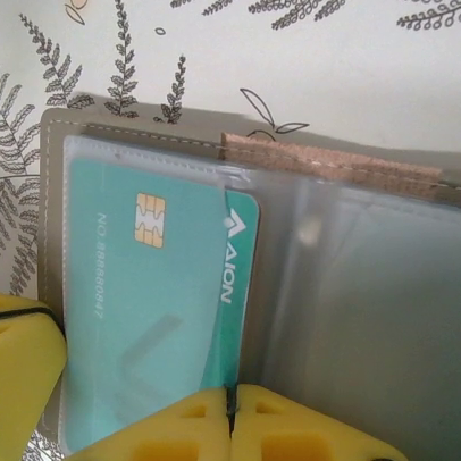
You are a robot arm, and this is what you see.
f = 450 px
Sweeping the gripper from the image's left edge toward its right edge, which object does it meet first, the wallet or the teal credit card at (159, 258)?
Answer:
the teal credit card
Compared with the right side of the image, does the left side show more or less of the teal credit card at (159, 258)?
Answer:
more
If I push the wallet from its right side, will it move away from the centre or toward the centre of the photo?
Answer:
toward the centre
